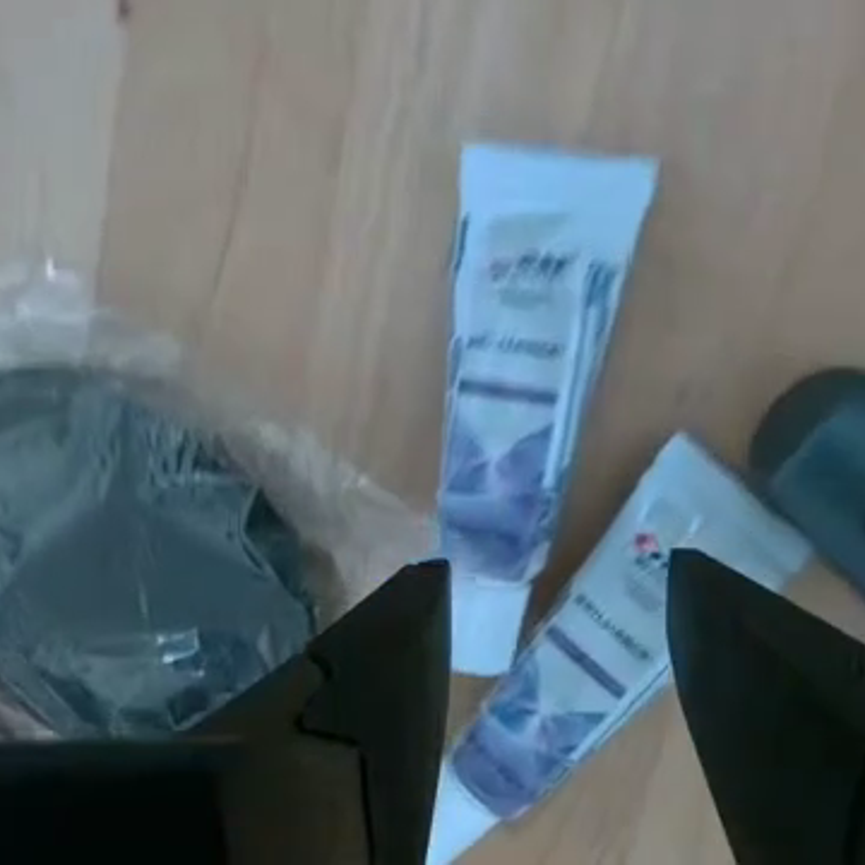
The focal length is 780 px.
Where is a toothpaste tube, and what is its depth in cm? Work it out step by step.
Position in the image: (553, 205)
Edge pixels: (513, 653), (559, 153)
Size in pixels = √((559 − 513)² + (653 − 153)²) = 502 px
Actual size ≈ 9.4 cm
Depth = focal length × actual size ÷ size in pixels = 780 × 9.4 ÷ 502 = 14.6 cm
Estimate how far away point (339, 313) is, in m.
0.16
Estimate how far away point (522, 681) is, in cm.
15.3
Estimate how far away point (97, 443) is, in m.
0.16
